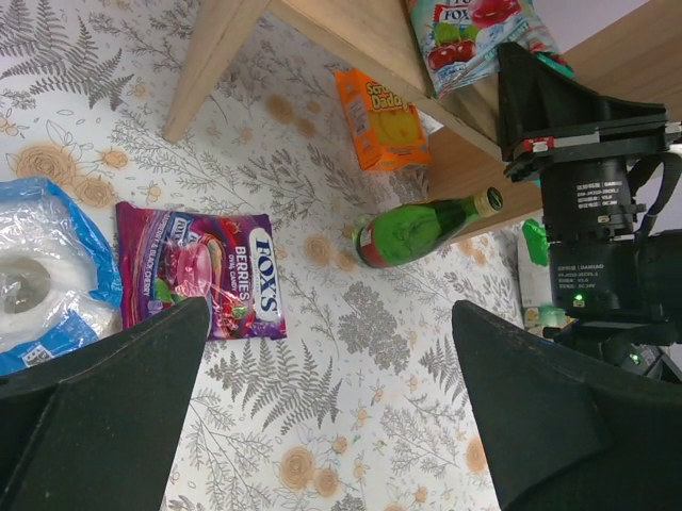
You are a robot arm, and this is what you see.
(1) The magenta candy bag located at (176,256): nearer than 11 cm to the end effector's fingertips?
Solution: no
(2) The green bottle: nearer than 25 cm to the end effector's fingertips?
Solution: no
